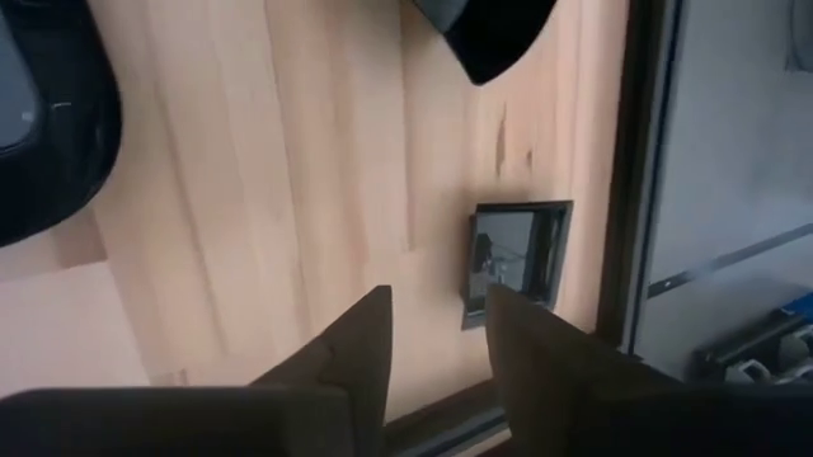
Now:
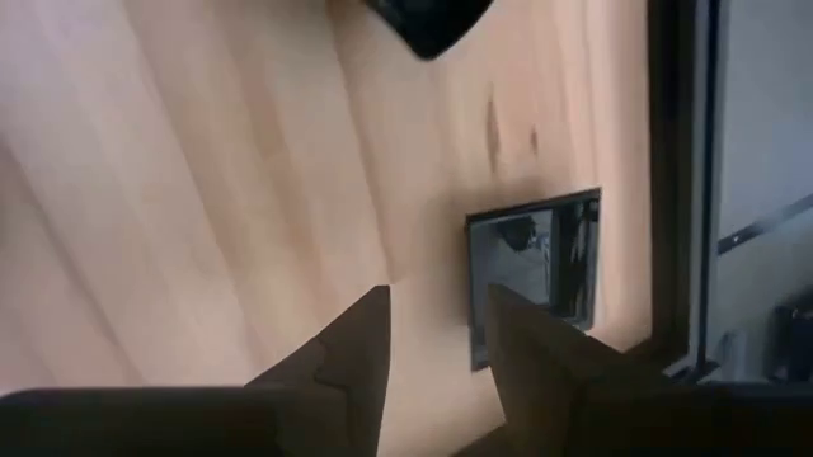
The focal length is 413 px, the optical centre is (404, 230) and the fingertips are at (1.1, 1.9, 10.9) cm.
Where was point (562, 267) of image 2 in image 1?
[536, 257]
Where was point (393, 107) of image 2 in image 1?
[434, 112]
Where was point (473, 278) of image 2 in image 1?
[471, 258]
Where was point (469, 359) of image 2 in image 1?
[461, 322]
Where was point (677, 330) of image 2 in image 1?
[616, 324]
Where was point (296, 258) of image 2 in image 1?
[342, 213]
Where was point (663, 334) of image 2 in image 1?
[606, 323]
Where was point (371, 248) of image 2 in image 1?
[399, 218]
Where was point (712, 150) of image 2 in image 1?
[656, 185]
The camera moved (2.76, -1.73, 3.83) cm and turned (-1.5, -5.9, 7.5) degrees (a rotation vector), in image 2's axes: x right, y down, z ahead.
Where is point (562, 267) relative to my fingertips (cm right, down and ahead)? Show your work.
In image 1: (536, 257)
Lens distortion: small
With the camera's turn undone = (536, 257) rotated by (1.5, 5.9, -7.5) degrees = (586, 226)
Parallax in y = 226 − 267 = -41 px
Pixels from centre = 226 − 230 = -4 px
Depth = (focal length × move down − pixels from centre × move ahead) / parallax = (413 × (-1.73) − (-4) × 3.83) / (-41) = (-714.49 − (-15.32)) / (-41) = -699.17 / (-41) = 17.1 cm
Right of the camera = (x − centre x) × depth / focal length = (562 − 404) × 17.1 / 413 = 6.5 cm
Down from the camera = (y − centre y) × depth / focal length = (267 − 230) × 17.1 / 413 = 1.5 cm
Offset = (right, down, depth) − fingertips = (6.5, 1.5, 17.1) − (1.1, 1.9, 10.9) = (5.4, -0.4, 6.2) cm
Between the fingers? no
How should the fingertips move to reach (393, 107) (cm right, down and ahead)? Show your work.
In image 1: (434, 112)
Lens distortion: small
With the camera's turn undone = (434, 112) rotated by (1.5, 5.9, -7.5) degrees = (461, 93)
Parallax in x = 461 − 393 = 68 px
Pixels from centre = 461 − 404 = 57 px
Depth = (focal length × move right − pixels from centre × move ahead) / parallax = (413 × 2.76 − 57 × 3.83) / 68 = (1139.88 − 218.31) / 68 = 921.57 / 68 = 13.6 cm
Right of the camera = (x − centre x) × depth / focal length = (393 − 404) × 13.6 / 413 = -0.4 cm
Down from the camera = (y − centre y) × depth / focal length = (107 − 230) × 13.6 / 413 = -4.1 cm
Offset = (right, down, depth) − fingertips = (-0.4, -4.1, 13.6) − (1.1, 1.9, 10.9) = (-1.5, -6.0, 2.7) cm
Between the fingers? no
